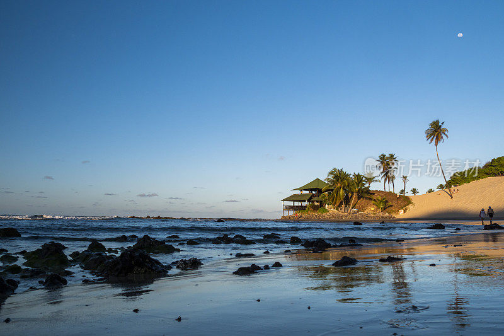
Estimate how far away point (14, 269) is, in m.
8.055
